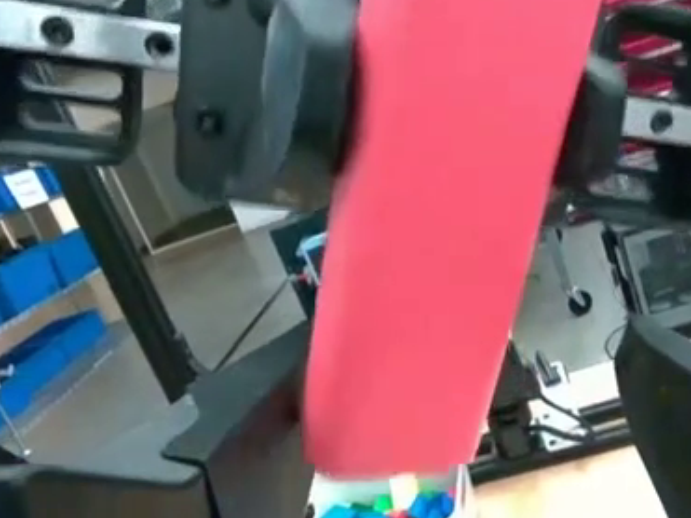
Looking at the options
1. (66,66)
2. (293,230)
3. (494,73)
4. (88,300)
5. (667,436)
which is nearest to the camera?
(494,73)

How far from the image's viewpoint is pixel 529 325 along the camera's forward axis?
112.21 inches

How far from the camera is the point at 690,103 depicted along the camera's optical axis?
152mm

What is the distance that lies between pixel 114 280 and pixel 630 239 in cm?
211.2

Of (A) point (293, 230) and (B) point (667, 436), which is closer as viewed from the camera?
(B) point (667, 436)

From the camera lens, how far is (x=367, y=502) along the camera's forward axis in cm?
72.8

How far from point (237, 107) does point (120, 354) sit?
14.944 feet

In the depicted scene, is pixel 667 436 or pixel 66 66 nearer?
pixel 667 436

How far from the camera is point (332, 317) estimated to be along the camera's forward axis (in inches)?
2.97

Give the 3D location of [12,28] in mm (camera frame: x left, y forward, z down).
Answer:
(68, 131, -48)

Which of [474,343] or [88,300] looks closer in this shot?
[474,343]

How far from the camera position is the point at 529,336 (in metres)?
2.745

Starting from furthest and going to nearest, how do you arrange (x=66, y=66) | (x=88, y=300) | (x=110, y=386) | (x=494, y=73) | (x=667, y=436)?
(x=88, y=300) > (x=110, y=386) > (x=66, y=66) > (x=667, y=436) > (x=494, y=73)

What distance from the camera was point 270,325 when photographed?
3754 millimetres

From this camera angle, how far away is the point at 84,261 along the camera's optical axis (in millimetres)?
4156

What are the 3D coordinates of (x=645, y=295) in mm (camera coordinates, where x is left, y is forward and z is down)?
(-1207, 2288, 148)

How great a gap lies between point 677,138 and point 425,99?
0.115 m

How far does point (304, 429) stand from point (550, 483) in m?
0.687

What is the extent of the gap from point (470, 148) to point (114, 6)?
0.110 m

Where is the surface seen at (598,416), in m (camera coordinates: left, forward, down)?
(-0.319, 0.728, 0.199)

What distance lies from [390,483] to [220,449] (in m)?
0.704

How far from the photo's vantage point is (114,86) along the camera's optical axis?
145 millimetres

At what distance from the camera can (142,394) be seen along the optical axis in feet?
11.978
